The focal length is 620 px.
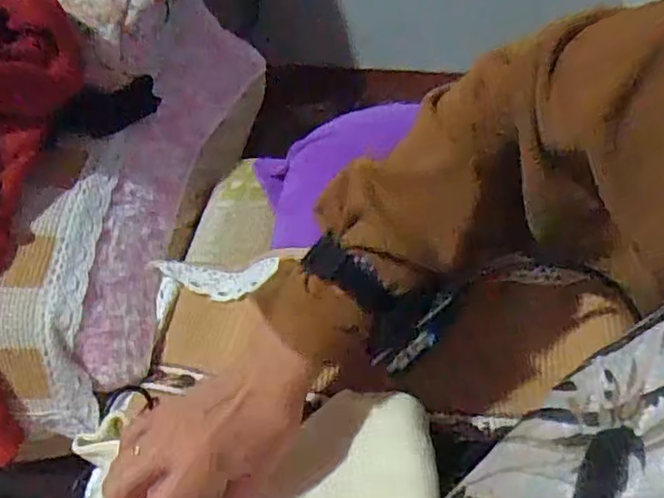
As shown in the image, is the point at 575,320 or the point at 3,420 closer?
the point at 575,320

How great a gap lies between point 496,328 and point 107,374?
12.76 inches

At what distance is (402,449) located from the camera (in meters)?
0.413

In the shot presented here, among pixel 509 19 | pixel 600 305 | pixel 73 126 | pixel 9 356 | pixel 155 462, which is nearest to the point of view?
pixel 155 462

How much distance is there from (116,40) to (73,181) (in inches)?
5.50

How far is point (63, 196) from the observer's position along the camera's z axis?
557 mm

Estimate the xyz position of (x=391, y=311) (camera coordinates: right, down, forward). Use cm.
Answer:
(3.6, 3.9, 39.4)

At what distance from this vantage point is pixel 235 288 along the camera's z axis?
1.845ft

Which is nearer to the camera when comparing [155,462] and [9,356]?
[155,462]

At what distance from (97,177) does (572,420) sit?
47.0 centimetres

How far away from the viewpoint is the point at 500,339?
477mm

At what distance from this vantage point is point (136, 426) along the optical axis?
385 mm

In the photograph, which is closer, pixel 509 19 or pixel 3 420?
pixel 3 420

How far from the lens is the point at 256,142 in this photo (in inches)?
32.85

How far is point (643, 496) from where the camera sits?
216 mm

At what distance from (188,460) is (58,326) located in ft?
0.724

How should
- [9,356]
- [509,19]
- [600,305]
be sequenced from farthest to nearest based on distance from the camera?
[509,19]
[9,356]
[600,305]

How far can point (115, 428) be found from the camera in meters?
0.468

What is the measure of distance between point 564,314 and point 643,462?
10.47 inches

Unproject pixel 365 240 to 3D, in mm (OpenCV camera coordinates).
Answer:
(20, -5, 392)

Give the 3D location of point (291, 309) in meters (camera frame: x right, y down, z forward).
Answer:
(-0.025, 0.037, 0.379)

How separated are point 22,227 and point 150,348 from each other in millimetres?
156

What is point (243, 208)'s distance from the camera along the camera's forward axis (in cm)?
64.3
